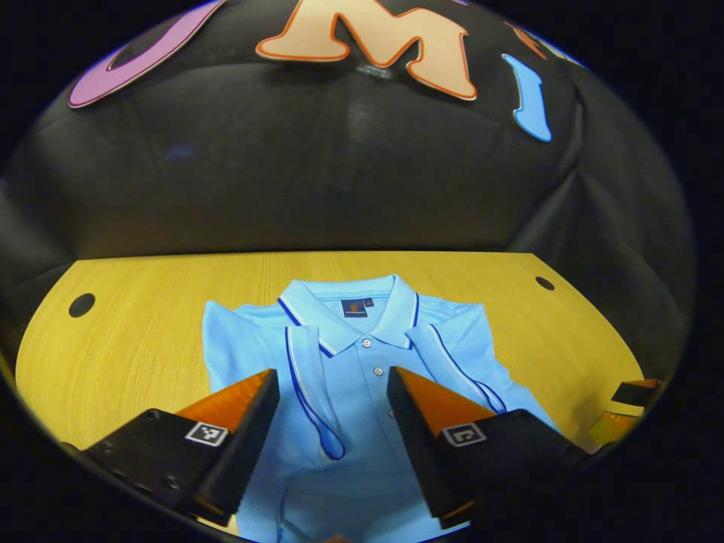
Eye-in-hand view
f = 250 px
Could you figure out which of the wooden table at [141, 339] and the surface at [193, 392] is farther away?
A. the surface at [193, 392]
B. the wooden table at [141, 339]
B
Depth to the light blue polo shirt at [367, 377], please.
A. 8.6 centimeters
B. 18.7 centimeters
B
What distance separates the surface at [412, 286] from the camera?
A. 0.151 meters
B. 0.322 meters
B
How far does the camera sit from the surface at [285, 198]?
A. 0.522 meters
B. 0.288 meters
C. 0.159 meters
B
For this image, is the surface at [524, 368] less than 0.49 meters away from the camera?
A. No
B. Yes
B
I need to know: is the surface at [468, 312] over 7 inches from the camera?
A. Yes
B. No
A
